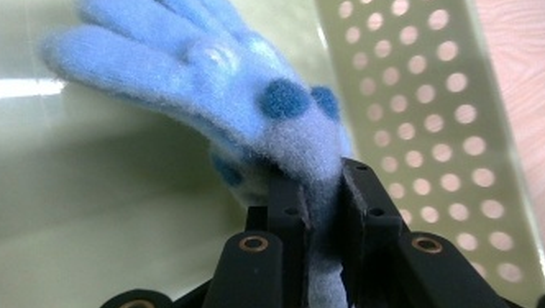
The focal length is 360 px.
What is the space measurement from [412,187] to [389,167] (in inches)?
0.65

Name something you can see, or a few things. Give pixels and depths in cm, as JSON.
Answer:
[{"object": "basket wall", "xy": [430, 92], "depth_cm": 17.0}, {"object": "glove", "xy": [227, 76], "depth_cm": 8.6}]

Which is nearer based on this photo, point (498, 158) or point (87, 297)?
point (87, 297)

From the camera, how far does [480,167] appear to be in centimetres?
15.8

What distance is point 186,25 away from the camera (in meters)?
0.098

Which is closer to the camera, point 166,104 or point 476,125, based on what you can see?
point 166,104

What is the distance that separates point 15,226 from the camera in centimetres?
12.2

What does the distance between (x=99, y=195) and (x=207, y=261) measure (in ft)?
0.171

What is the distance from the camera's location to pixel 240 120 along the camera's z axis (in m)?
0.086

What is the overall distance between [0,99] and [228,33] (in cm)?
8.5

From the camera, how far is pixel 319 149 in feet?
0.294

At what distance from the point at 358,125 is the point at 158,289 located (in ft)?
0.443

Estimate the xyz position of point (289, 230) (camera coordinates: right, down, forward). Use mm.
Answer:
(4, 16, 74)

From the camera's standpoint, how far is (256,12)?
7.61 inches

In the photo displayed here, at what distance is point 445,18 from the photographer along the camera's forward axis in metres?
0.160

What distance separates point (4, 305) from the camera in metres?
0.117

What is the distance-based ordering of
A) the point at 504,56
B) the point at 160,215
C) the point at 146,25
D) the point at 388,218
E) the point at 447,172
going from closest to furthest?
the point at 388,218
the point at 146,25
the point at 160,215
the point at 447,172
the point at 504,56

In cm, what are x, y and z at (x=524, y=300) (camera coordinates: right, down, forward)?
(11.3, 6.6, 15.2)
